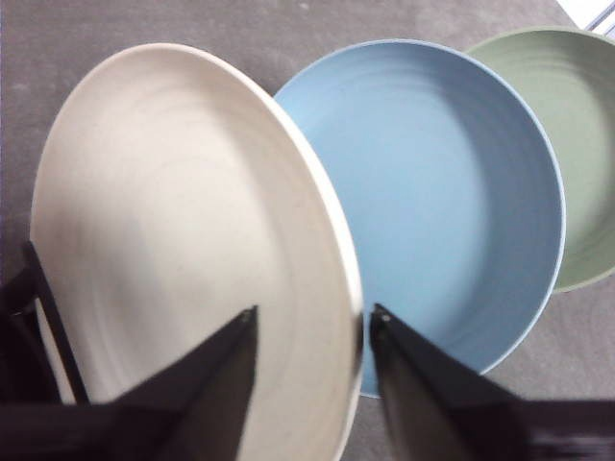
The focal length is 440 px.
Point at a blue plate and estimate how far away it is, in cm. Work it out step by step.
Pixel: (438, 160)
Endpoints: (379, 41), (509, 352)
Apparent span = √((509 - 379)² + (352 - 41)²) = 337 px
True span ≈ 17.8 cm
Distance from the camera = focal length × true span / apparent span = 440 × 17.8 / 337 = 23.2 cm
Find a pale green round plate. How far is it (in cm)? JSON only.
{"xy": [560, 67], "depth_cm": 32.9}
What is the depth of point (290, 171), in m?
0.150
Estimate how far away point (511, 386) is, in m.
0.370
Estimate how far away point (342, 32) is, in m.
0.507
